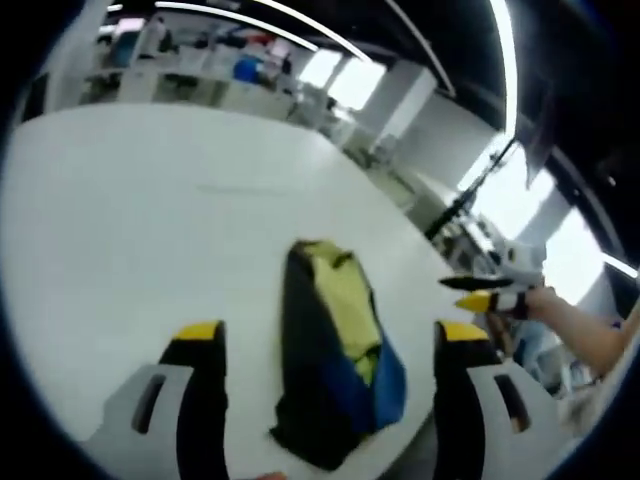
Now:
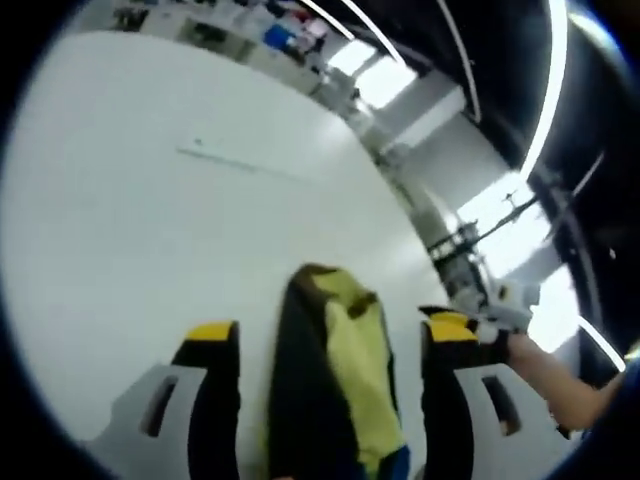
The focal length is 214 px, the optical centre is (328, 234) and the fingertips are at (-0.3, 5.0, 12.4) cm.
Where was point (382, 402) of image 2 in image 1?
[365, 317]
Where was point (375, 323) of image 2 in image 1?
[354, 271]
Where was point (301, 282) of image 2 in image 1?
[297, 251]
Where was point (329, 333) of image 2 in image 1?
[316, 275]
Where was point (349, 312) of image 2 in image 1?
[332, 266]
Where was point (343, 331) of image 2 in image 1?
[326, 274]
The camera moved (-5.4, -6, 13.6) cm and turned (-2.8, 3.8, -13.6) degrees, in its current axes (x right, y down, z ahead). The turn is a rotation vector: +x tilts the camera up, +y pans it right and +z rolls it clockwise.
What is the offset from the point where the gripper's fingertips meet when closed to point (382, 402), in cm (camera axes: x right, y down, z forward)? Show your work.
Same point in image 1: (365, 317)
Lens distortion: too large to triangulate
Estimated depth: about 15.0 cm
Right of the camera: about 5.1 cm
Down from the camera: about 15.9 cm
Offset = (right, down, depth) - fingertips = (5.1, 15.9, 15.0) - (-0.3, 5.0, 12.4) = (5.4, 10.9, 2.6) cm
Between the fingers? no
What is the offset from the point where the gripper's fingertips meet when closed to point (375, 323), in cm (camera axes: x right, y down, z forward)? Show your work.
Same point in image 1: (354, 271)
Lens distortion: too large to triangulate
Estimated depth: about 25.5 cm
Right of the camera: about 6.1 cm
Down from the camera: about 11.6 cm
Offset = (right, down, depth) - fingertips = (6.1, 11.6, 25.5) - (-0.3, 5.0, 12.4) = (6.4, 6.6, 13.1) cm
Between the fingers? no
